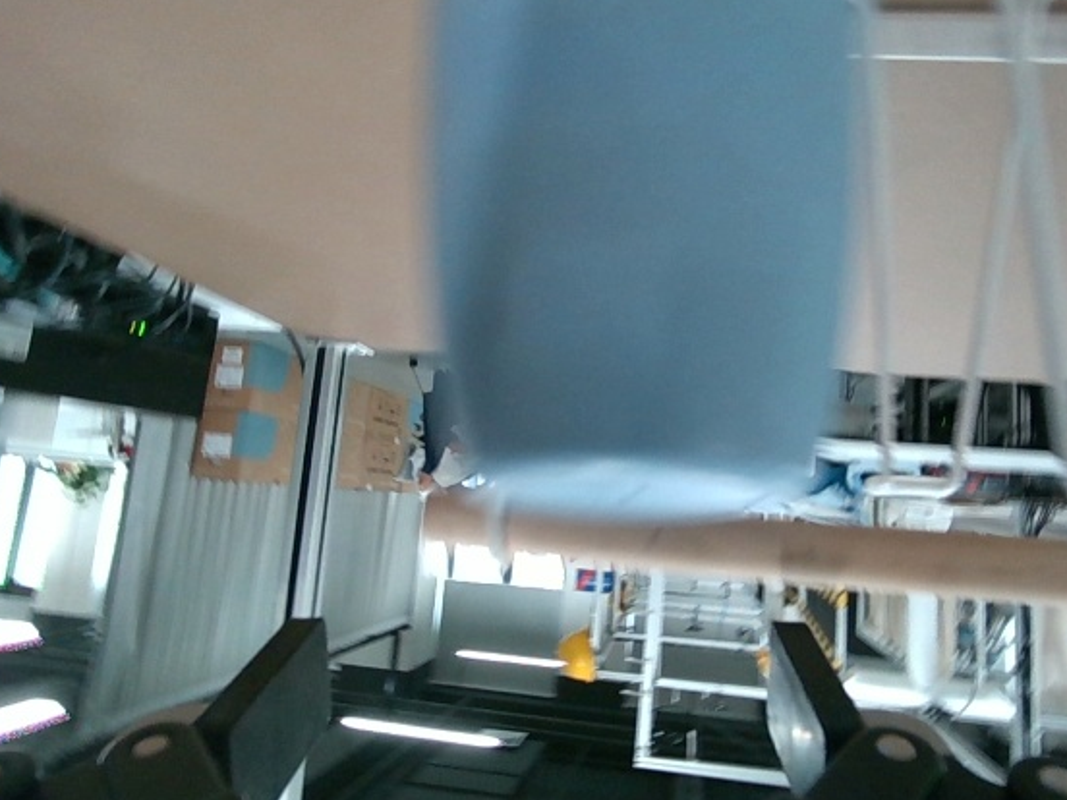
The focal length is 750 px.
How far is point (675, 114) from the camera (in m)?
0.108
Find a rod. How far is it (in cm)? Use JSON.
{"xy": [938, 561], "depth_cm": 15.0}
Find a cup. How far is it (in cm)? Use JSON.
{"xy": [636, 201], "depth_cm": 10.8}
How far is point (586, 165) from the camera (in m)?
0.107
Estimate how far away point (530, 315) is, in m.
0.108
